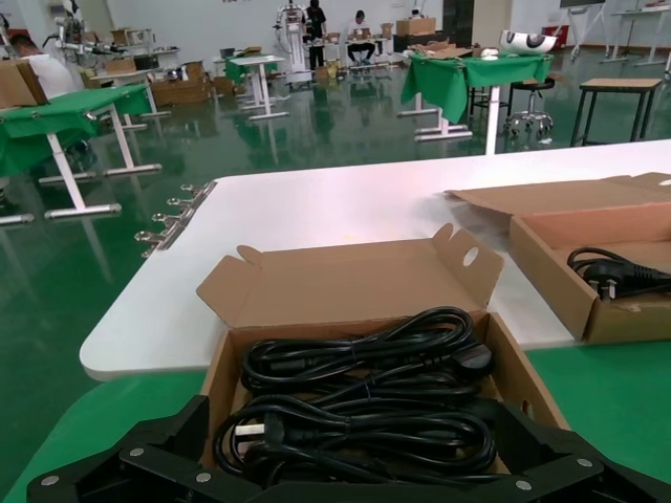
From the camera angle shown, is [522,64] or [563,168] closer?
[563,168]

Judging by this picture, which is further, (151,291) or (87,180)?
(87,180)

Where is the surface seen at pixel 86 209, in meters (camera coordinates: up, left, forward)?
(0.256, 1.562, 2.588)

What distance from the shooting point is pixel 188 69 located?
16.201 feet

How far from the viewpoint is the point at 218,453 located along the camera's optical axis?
294 millimetres

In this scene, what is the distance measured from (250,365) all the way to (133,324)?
0.188 meters

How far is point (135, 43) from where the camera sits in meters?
5.117

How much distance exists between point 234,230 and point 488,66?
6.275 feet

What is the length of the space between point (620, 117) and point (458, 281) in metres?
3.733

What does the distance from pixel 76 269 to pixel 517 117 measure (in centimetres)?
301.2

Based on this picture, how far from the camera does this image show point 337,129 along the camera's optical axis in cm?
381.9

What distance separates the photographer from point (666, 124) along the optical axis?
2.876 metres

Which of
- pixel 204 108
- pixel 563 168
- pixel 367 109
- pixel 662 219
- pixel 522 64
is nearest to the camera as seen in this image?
pixel 662 219

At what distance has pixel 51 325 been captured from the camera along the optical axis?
163.5 cm

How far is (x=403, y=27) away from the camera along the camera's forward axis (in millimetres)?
3920

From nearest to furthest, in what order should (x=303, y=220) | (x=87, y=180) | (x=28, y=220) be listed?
1. (x=303, y=220)
2. (x=28, y=220)
3. (x=87, y=180)

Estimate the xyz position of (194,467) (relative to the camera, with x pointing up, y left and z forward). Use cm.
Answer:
(-5.2, 3.3, 9.8)

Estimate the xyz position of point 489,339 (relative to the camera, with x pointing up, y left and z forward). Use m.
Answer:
(-0.078, -0.136, 0.357)

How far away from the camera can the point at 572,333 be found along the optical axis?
37.6 cm

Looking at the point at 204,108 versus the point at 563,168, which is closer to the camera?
the point at 563,168

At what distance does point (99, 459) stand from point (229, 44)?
622.4 centimetres

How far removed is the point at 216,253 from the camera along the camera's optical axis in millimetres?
579

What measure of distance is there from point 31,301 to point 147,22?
488.7cm
